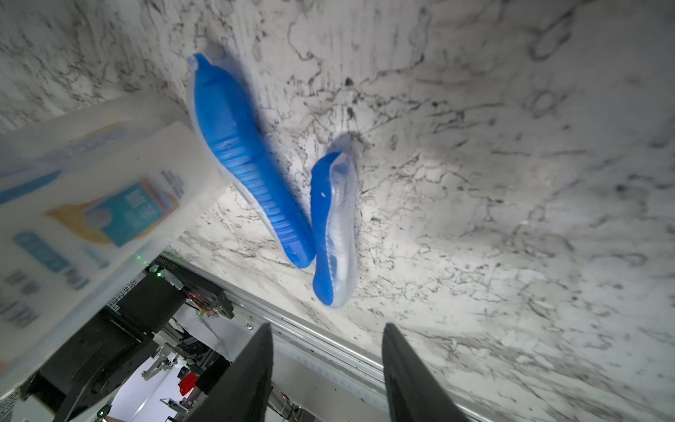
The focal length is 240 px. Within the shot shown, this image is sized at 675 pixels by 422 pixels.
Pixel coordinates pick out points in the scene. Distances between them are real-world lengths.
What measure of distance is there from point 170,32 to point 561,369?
0.23 m

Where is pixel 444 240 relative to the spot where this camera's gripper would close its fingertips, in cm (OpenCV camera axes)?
(4.9, -3.6, 0.5)

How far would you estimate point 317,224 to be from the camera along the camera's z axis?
0.347ft

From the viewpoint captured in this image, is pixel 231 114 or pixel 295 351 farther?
pixel 295 351

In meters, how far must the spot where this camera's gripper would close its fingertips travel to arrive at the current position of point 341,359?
0.18

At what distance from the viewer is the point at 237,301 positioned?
0.30m

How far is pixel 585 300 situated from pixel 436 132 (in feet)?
0.27

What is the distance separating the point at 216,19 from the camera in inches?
3.46

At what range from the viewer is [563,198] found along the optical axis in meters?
0.07

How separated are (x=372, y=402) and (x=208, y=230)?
0.854 ft

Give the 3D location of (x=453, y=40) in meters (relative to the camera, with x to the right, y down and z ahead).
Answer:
(0.033, -0.040, 0.062)

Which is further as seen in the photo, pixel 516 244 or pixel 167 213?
pixel 167 213

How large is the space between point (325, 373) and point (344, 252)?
0.841 feet

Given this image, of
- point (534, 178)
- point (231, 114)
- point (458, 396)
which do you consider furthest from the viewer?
point (458, 396)

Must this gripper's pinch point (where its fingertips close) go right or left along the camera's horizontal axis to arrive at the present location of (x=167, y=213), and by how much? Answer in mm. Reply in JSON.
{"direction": "left", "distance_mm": 78}

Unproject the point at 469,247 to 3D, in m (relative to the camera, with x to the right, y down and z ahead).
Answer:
(0.058, 0.017, 0.097)

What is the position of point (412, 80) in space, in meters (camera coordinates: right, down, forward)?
(0.025, -0.035, 0.071)

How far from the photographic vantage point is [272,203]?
0.12 metres

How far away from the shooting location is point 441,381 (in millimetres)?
178

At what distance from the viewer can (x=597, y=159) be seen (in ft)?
0.21

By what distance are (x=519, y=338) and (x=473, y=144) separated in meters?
0.10

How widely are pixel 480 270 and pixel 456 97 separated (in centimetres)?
7.0

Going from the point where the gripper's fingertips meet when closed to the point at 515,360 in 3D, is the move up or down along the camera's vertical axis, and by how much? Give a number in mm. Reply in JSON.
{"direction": "down", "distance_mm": 27}

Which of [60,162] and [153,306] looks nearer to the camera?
[60,162]

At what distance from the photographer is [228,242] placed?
0.20 meters

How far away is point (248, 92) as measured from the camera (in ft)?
0.33

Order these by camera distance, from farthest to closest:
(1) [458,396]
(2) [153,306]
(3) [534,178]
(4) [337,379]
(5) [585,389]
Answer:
(2) [153,306] → (4) [337,379] → (1) [458,396] → (5) [585,389] → (3) [534,178]
